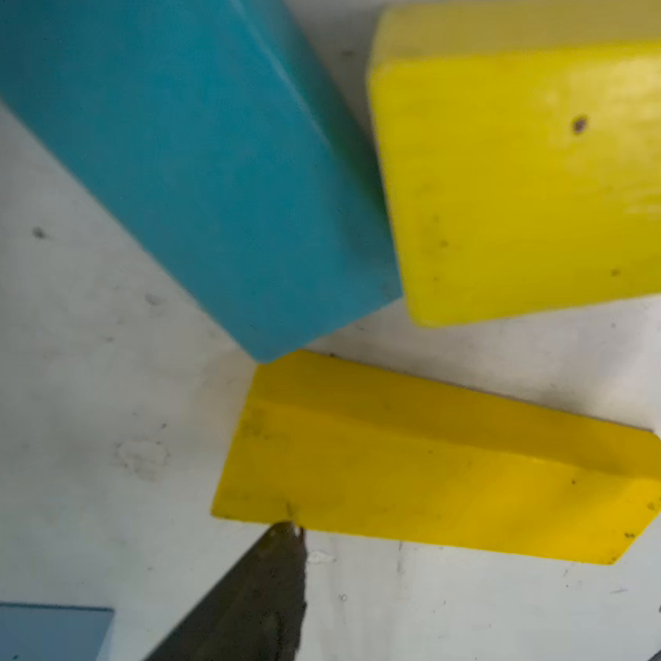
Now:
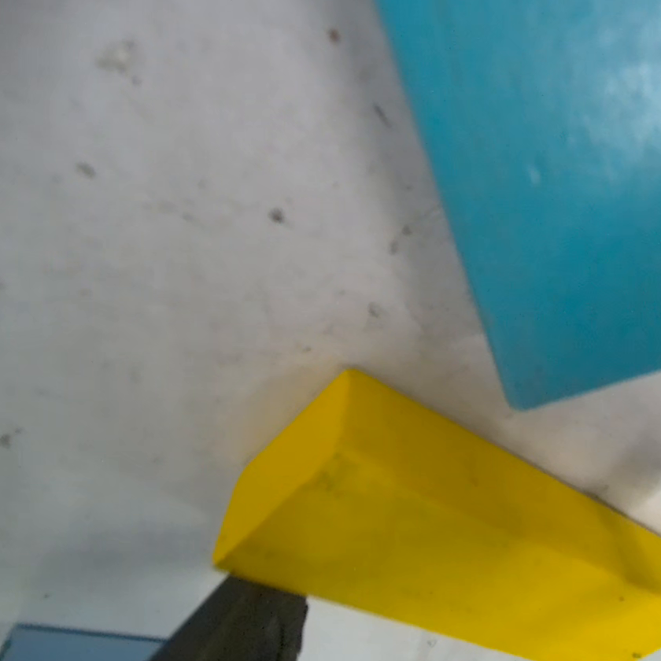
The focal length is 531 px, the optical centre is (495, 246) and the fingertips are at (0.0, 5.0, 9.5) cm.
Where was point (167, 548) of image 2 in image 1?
[65, 520]
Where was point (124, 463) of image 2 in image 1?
[1, 450]
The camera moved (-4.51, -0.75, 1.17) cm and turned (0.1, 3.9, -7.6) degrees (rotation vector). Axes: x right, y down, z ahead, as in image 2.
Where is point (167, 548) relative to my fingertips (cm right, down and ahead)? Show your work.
Same point in image 1: (65, 520)
Lens distortion: small
With the camera's turn undone = (65, 520) rotated by (-0.1, -3.9, 7.6) degrees = (-34, 473)
Shift in x = -34 - 167 = -201 px
Pixels from centre = -34 - 495 = -529 px
Depth = (focal length × move right - pixels from centre × move ahead) / shift = (531 × (-4.51) - (-529) × 1.17) / (-201) = (-2394.81 - (-618.93)) / (-201) = -1775.88 / (-201) = 8.8 cm
Right of the camera ≈ -5.5 cm
Down from the camera ≈ 4.7 cm
From the fingertips = (right, down, depth) - fingertips = (-5.5, 4.7, 8.8) - (0.0, 5.0, 9.5) = (-5.5, -0.3, -0.7) cm
Would closing now pinch that exact spot? no
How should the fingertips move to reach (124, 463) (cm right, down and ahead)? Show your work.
Same point in image 1: (1, 450)
Lens distortion: small
With the camera's turn undone = (1, 450) rotated by (-0.1, -3.9, 7.6) degrees = (-97, 391)
Shift in x = -97 - 124 = -221 px
Pixels from centre = -97 - 495 = -592 px
Depth = (focal length × move right - pixels from centre × move ahead) / shift = (531 × (-4.51) - (-592) × 1.17) / (-221) = (-2394.81 - (-692.64)) / (-221) = -1702.17 / (-221) = 7.7 cm
Right of the camera = (x - centre x) × depth / focal length = (124 - 495) × 7.7 / 531 = -5.4 cm
Down from the camera = (y - centre y) × depth / focal length = (463 - 246) × 7.7 / 531 = 3.1 cm
From the fingertips = (right, down, depth) - fingertips = (-5.4, 3.1, 7.7) - (0.0, 5.0, 9.5) = (-5.4, -1.9, -1.8) cm
Would closing now pinch that exact spot? no
